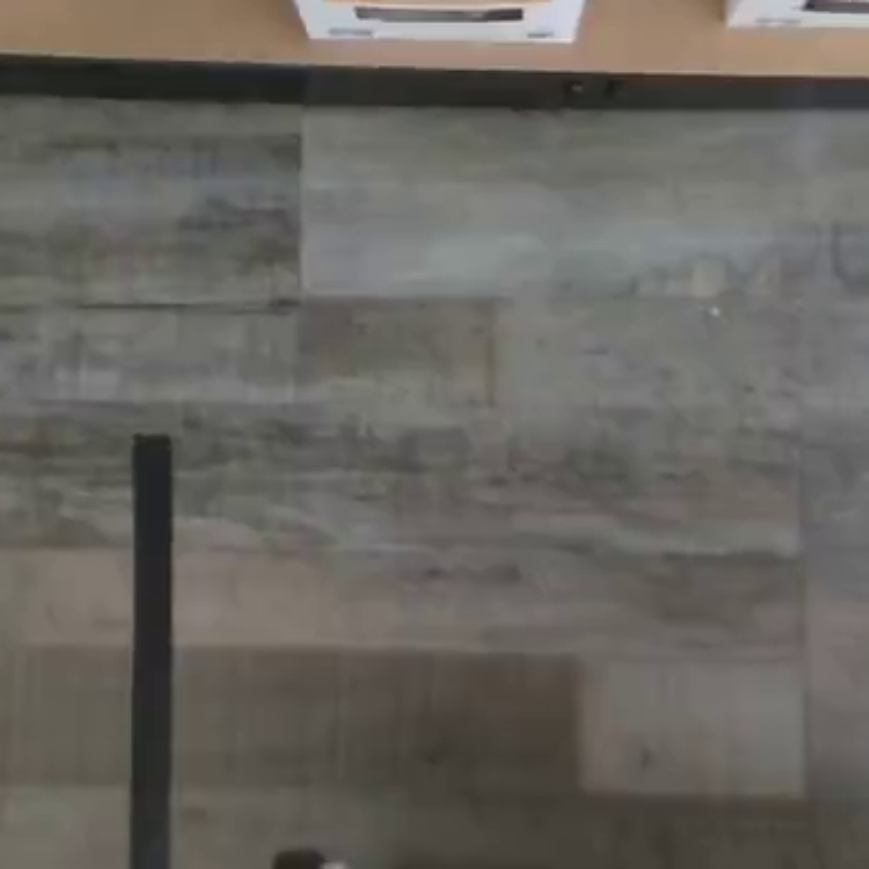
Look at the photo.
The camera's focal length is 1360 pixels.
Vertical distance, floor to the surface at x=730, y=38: 7.1 cm.
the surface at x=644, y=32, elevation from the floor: 7.1 cm.
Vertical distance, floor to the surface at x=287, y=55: 7.3 cm.
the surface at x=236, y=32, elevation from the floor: 7.4 cm.
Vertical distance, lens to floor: 67.4 cm.
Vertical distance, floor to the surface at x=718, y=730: 0.0 cm.
